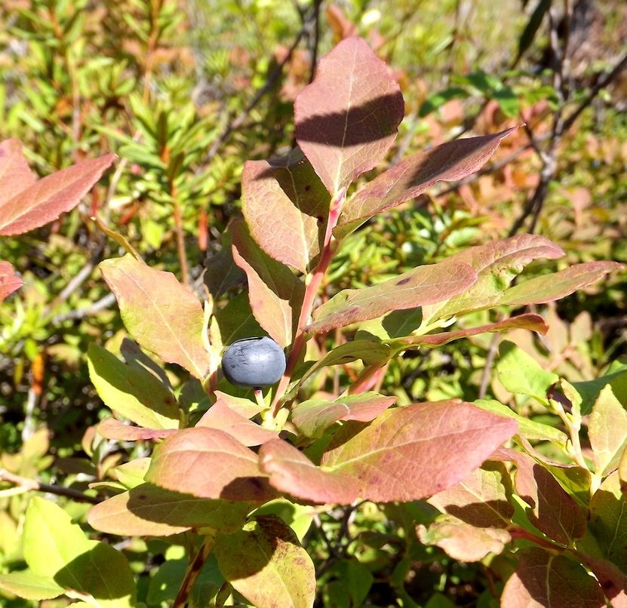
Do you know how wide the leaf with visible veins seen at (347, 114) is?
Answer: Around 1.7 centimeters across.
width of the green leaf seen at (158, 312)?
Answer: About 1.1 centimeters across.
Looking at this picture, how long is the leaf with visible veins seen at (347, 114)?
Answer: It comes to about 2.6 centimeters.
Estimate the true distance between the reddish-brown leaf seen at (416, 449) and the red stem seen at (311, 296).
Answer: That's roughly 3.4 centimeters.
